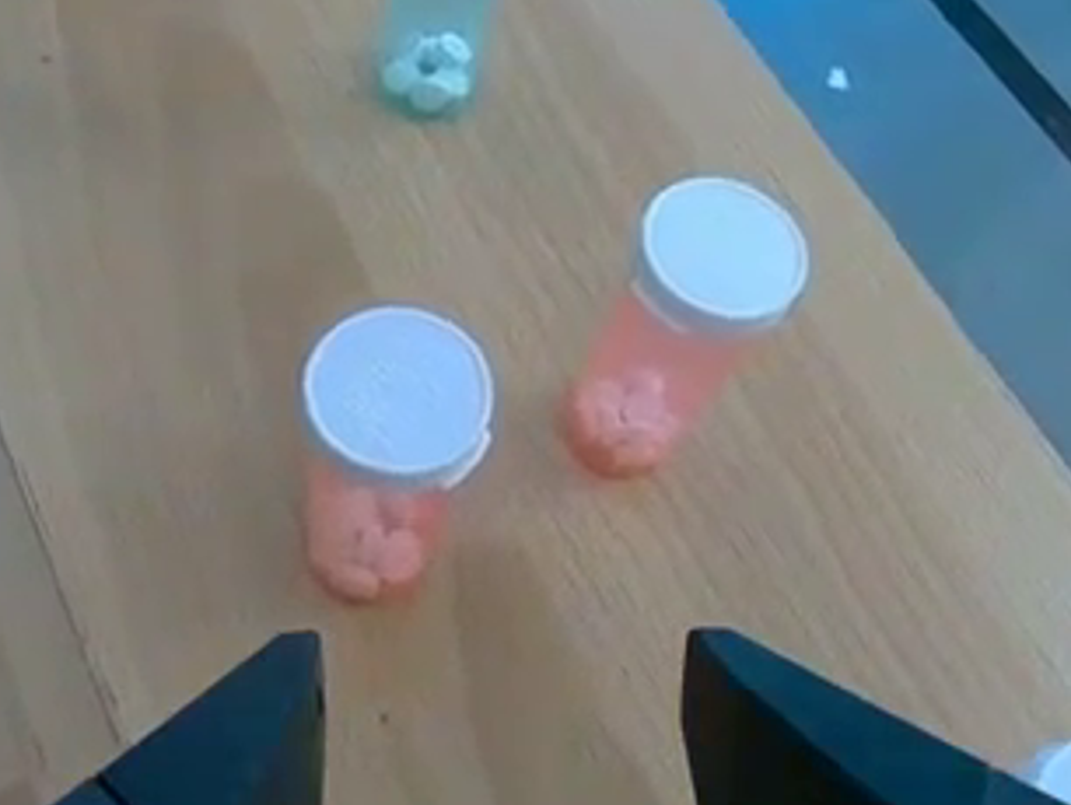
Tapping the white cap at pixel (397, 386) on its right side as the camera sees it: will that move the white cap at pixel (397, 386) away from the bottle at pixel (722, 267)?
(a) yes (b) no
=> (a)
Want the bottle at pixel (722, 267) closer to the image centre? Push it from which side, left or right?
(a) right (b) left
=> (a)
